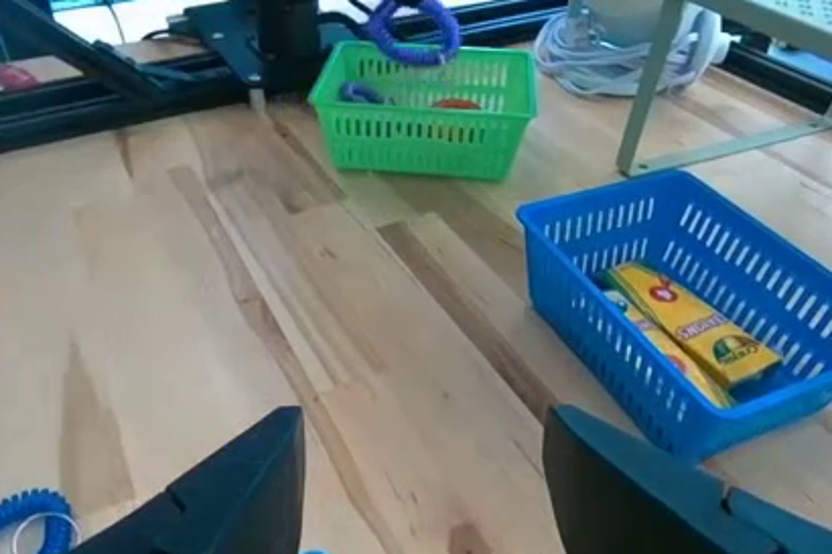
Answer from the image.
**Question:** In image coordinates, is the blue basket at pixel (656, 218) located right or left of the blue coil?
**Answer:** right

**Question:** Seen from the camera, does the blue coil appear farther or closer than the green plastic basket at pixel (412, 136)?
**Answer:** closer

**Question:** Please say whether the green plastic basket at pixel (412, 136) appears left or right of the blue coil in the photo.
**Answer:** right

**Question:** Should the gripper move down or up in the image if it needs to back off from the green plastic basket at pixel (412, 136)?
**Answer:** down

